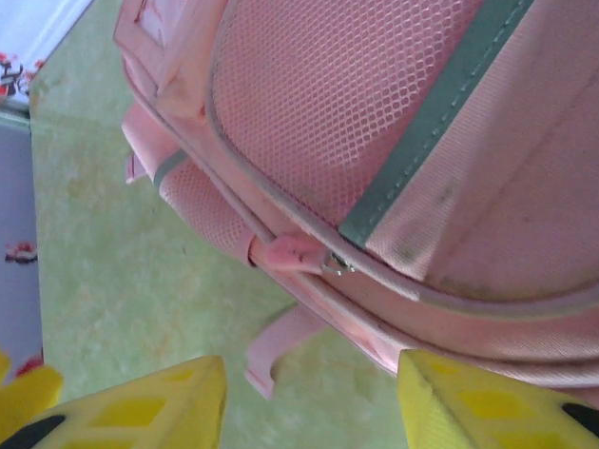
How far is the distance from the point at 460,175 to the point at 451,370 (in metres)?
0.051

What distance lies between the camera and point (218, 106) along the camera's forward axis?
0.472 feet

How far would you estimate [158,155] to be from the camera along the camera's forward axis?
0.254m

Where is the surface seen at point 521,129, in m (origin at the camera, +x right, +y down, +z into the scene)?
(0.058, -0.025, 0.094)

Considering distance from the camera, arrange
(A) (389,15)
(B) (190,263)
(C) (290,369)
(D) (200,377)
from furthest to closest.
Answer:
(B) (190,263)
(C) (290,369)
(A) (389,15)
(D) (200,377)

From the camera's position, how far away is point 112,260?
389 mm

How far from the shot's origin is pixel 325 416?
23.0 cm

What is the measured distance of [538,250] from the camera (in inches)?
3.81

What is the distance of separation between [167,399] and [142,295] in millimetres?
312

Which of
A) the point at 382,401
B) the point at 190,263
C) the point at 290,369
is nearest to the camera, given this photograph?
the point at 382,401

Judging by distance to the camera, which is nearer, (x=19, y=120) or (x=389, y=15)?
(x=389, y=15)

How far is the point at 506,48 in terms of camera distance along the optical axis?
0.091m

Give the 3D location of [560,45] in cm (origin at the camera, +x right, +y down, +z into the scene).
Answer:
(6.3, -4.4, 8.8)

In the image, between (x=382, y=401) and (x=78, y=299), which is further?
(x=78, y=299)

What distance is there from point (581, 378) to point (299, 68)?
4.96 inches

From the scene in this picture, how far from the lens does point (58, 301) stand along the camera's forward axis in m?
0.459

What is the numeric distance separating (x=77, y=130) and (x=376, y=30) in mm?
459

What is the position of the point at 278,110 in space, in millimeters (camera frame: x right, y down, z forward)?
(-7, -40, 130)

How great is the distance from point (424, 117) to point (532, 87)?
2.7 centimetres

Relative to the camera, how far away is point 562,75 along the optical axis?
0.090m

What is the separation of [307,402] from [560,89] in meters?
0.218

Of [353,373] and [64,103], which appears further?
[64,103]

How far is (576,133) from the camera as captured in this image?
9.1cm
